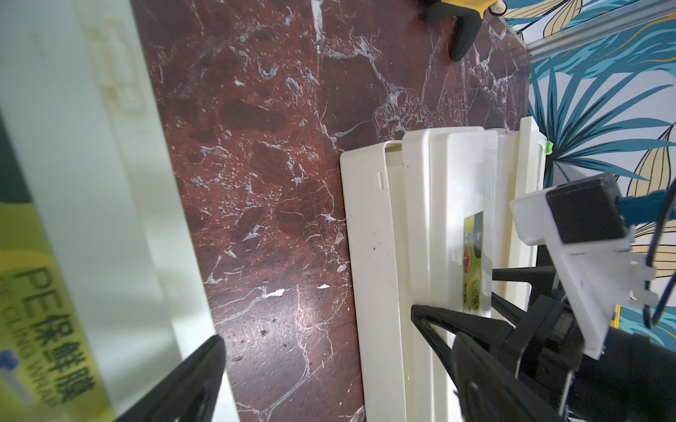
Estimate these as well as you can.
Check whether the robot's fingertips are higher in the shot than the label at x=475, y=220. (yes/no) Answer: no
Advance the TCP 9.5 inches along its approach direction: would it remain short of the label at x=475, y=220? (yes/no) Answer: no
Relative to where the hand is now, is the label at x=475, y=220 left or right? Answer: right
